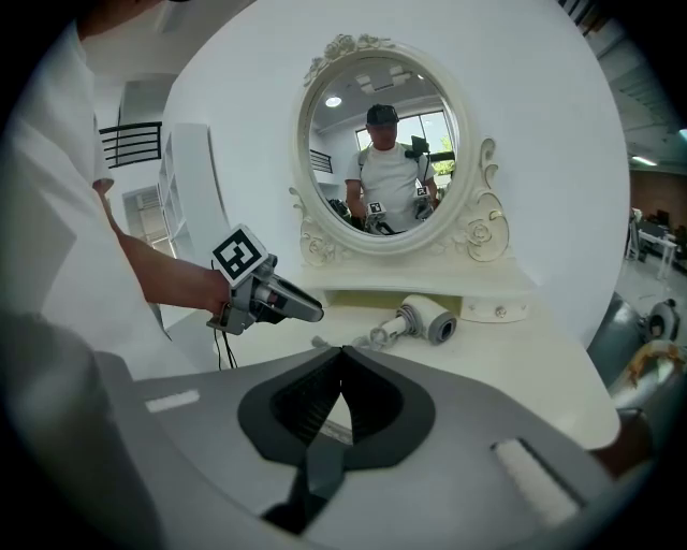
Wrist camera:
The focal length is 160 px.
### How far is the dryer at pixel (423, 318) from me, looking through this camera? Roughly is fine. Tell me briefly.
Somewhere near 12 inches.

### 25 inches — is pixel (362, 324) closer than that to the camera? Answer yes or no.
yes

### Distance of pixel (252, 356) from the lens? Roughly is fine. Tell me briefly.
I'd say 15 inches.

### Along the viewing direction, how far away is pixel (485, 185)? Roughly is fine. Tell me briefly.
Pixel (485, 185) sits about 11 inches away.

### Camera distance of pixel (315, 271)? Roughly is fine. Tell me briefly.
The camera is 25 inches from pixel (315, 271).

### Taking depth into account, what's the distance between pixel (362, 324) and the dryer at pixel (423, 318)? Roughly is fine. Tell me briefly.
~7 inches

